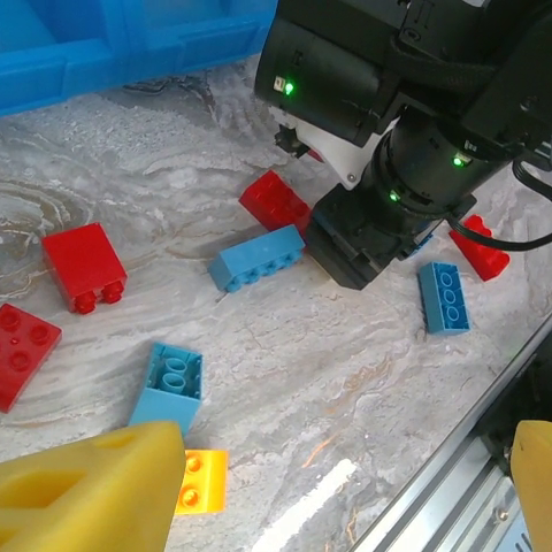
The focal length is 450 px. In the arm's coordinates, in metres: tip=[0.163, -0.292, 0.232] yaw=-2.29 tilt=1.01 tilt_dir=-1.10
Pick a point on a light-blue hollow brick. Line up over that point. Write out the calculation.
Light-blue hollow brick: pixel (169, 385)
Going straight down, the gripper lands at: (161, 479)
Offset right in the picture ≈ -0.009 m
Offset up in the picture ≈ 0.048 m
Picture right, in the arm's axes = (cos(yaw), sin(yaw)) = (cos(-2.29), sin(-2.29)) = (-0.659, -0.752)
Picture up, in the arm's axes = (-sin(yaw), cos(yaw)) = (0.752, -0.659)
Move = offset right · picture right + offset up · picture up = -0.009 · (-0.659, -0.752) + 0.048 · (0.752, -0.659) = (0.042, -0.025) m
Goal = tip + move = (0.163, -0.292) + (0.042, -0.025) = (0.205, -0.317) m
Distance to move = √(0.042² + (-0.025)²) = 0.049 m
Lined up to begin with (within 0.02 m)? 0.049 ≥ 0.02, so no
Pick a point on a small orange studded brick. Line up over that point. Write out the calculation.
Small orange studded brick: pixel (198, 481)
Going straight down, the gripper lands at: (161, 479)
Offset right in the picture ≈ 0.012 m
Offset up in the picture ≈ -0.002 m
Picture right, in the arm's axes = (cos(yaw), sin(yaw)) = (cos(-2.29), sin(-2.29)) = (-0.659, -0.752)
Picture up, in the arm's axes = (-sin(yaw), cos(yaw)) = (0.752, -0.659)
Move = offset right · picture right + offset up · picture up = 0.012 · (-0.659, -0.752) + (-0.002) · (0.752, -0.659) = (-0.009, -0.008) m
Goal = tip + move = (0.163, -0.292) + (-0.009, -0.008) = (0.154, -0.300) m
Distance to move = √((-0.009)² + (-0.008)²) = 0.012 m
Lined up to begin with (within 0.02 m)? 0.012 < 0.02, so yes
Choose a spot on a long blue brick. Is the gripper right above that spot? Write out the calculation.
Long blue brick: pixel (255, 255)
Going straight down, the gripper lands at: (161, 479)
Offset right in the picture ≈ 0.033 m
Offset up in the picture ≈ 0.140 m
Picture right, in the arm's axes = (cos(yaw), sin(yaw)) = (cos(-2.29), sin(-2.29)) = (-0.659, -0.752)
Picture up, in the arm's axes = (-sin(yaw), cos(yaw)) = (0.752, -0.659)
Move = offset right · picture right + offset up · picture up = 0.033 · (-0.659, -0.752) + 0.140 · (0.752, -0.659) = (0.084, -0.117) m
Goal = tip + move = (0.163, -0.292) + (0.084, -0.117) = (0.247, -0.409) m
Distance to move = √(0.084² + (-0.117)²) = 0.144 m
Lined up (within 0.02 m)? 0.144 ≥ 0.02, so no
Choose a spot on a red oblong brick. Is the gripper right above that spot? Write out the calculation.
Red oblong brick: pixel (83, 265)
Going straight down, the gripper lands at: (161, 479)
Offset right in the picture ≈ -0.067 m
Offset up in the picture ≈ 0.108 m
Picture right, in the arm's axes = (cos(yaw), sin(yaw)) = (cos(-2.29), sin(-2.29)) = (-0.659, -0.752)
Picture up, in the arm's axes = (-sin(yaw), cos(yaw)) = (0.752, -0.659)
Move = offset right · picture right + offset up · picture up = -0.067 · (-0.659, -0.752) + 0.108 · (0.752, -0.659) = (0.125, -0.021) m
Goal = tip + move = (0.163, -0.292) + (0.125, -0.021) = (0.288, -0.313) m
Distance to move = √(0.125² + (-0.021)²) = 0.127 m
Lined up (within 0.02 m)? 0.127 ≥ 0.02, so no
